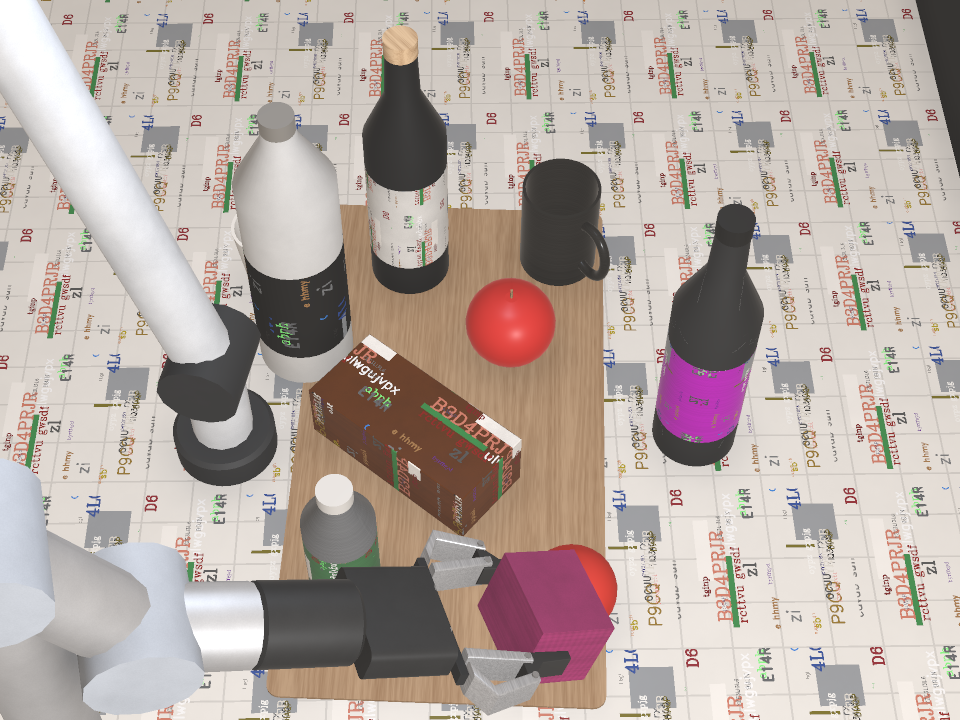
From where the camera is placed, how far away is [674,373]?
1.393 meters

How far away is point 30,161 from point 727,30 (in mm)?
769

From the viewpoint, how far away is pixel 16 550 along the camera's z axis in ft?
2.711

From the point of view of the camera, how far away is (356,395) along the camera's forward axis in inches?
56.92

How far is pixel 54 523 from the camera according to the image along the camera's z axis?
144.6cm

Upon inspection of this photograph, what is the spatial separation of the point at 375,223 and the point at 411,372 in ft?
0.524

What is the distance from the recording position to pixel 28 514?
2.781ft

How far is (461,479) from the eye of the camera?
4.579 ft

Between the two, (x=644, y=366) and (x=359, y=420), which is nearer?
(x=359, y=420)

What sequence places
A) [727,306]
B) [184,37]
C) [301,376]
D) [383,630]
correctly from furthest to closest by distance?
1. [184,37]
2. [301,376]
3. [727,306]
4. [383,630]

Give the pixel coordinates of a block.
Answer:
(546,609)

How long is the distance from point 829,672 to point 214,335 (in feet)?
1.914

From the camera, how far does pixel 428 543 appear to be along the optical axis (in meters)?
1.084

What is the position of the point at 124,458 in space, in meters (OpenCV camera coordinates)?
(-0.323, 0.090, 1.486)

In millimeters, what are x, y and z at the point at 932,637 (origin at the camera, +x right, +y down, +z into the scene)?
(384, 235, 1386)

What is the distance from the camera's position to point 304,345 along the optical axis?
148.4cm

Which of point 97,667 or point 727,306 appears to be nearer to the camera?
point 97,667

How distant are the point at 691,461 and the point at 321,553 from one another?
1.204 ft
